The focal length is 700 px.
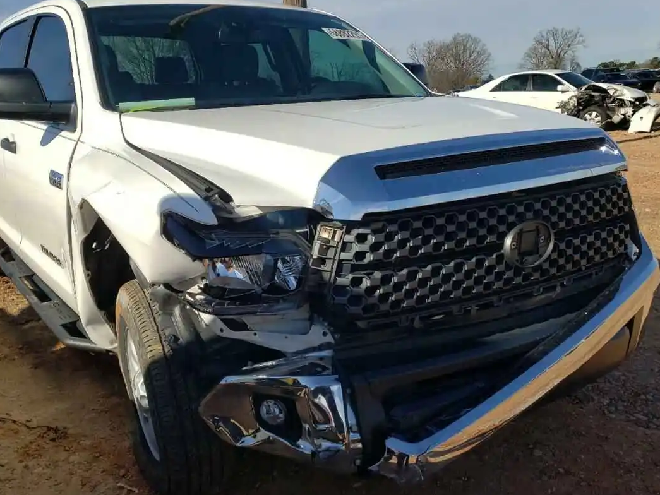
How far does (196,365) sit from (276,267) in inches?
17.9

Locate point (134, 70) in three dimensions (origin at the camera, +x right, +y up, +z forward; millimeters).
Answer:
(-902, 818, 3225)

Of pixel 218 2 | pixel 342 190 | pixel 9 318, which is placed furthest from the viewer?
pixel 9 318

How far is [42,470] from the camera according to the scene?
2.94 m

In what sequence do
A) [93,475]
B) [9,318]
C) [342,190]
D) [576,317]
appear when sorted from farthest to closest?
[9,318] > [93,475] > [576,317] > [342,190]

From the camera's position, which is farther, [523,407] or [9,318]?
[9,318]

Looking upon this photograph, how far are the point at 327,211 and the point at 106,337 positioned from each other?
1.51 m

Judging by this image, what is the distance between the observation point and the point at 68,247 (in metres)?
3.08

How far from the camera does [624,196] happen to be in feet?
8.97

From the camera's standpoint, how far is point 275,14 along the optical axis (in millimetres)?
3948

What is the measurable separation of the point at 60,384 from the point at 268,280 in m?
2.19

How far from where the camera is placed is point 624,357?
8.93ft

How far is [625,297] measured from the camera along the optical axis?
2.53m

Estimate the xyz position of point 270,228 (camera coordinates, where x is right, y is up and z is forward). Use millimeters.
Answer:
(-187, 60, 2180)

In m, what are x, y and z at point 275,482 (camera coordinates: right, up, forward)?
(-0.22, -0.96, 2.84)

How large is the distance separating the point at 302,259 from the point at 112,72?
162cm

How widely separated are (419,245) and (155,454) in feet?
4.41

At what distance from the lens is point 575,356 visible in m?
2.32

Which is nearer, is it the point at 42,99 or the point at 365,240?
the point at 365,240

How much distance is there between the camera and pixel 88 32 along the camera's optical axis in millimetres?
3283

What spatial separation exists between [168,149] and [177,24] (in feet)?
3.80

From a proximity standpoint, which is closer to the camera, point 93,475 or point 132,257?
point 132,257

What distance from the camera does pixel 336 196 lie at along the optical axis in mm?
2045
